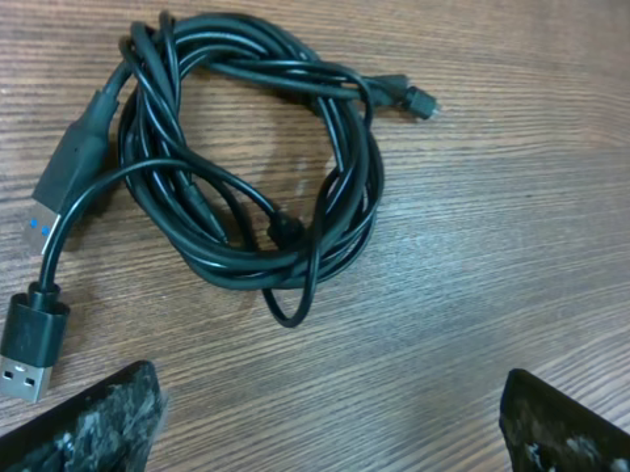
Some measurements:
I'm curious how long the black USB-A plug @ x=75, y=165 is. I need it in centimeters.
around 5.1cm
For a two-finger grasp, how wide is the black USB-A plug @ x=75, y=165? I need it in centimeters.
around 1.3cm
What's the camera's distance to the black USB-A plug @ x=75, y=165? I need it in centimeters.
around 11.8cm
